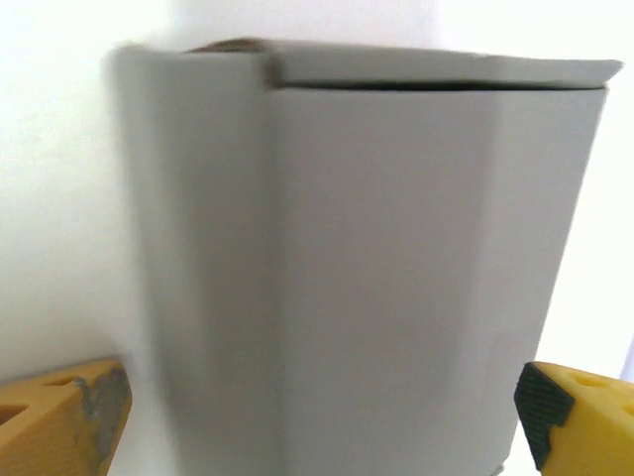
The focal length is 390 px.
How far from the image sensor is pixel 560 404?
0.08 metres

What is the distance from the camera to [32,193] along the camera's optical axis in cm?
7.4

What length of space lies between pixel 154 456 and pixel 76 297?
5.6 cm

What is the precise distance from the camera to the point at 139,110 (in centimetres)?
7.8

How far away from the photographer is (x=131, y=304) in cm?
9.2

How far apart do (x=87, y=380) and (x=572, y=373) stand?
103mm

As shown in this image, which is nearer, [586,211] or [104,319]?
[104,319]

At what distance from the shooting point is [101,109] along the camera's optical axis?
7.6 centimetres

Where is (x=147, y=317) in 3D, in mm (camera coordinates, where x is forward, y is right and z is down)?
(95, -42, 20)

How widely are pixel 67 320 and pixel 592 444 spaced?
108 millimetres

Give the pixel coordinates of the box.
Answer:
[396, 259]

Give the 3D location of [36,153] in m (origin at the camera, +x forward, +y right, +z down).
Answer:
(0.072, -0.053, -0.016)

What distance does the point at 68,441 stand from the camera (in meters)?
0.07

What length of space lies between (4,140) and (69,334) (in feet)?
0.14

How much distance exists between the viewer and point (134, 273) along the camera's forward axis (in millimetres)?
90

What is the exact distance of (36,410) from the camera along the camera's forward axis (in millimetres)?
68

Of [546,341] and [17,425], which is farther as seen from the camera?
[546,341]

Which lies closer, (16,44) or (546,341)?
(16,44)
